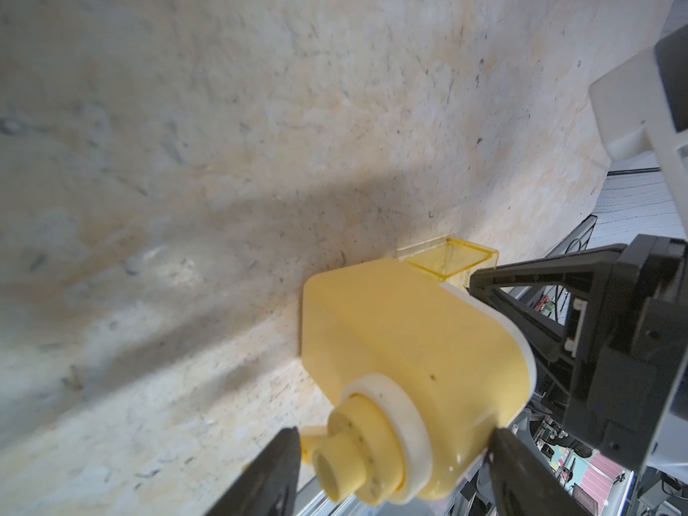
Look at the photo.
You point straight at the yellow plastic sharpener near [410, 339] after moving 0.9 centimeters to the right and 2.7 centimeters up.
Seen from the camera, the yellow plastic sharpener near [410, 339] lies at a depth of 9.1 centimeters.
